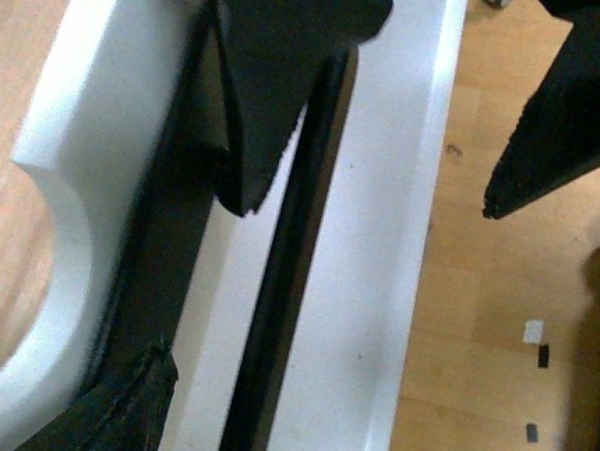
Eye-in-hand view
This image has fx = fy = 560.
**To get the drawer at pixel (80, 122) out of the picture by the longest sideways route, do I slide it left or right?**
right

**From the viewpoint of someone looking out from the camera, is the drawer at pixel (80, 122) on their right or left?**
left

